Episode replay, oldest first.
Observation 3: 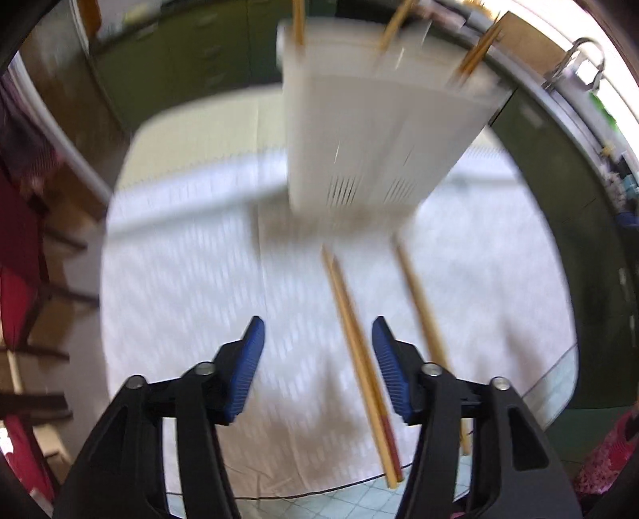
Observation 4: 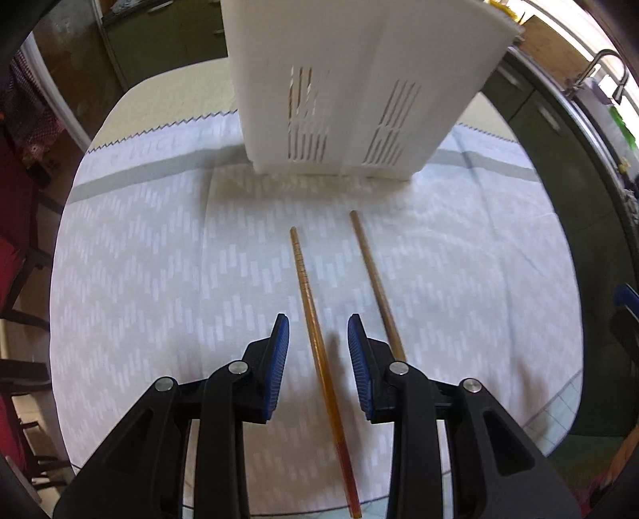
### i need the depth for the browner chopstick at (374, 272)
About 6.4 inches.

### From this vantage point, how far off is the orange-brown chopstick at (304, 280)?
About 6.2 inches.

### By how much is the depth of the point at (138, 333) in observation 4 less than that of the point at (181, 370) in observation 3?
1.7 inches.

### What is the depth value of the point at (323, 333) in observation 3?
About 7.8 inches.

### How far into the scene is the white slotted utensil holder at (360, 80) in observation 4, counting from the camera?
About 3.8 inches.

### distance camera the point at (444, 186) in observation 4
About 7.6 inches.

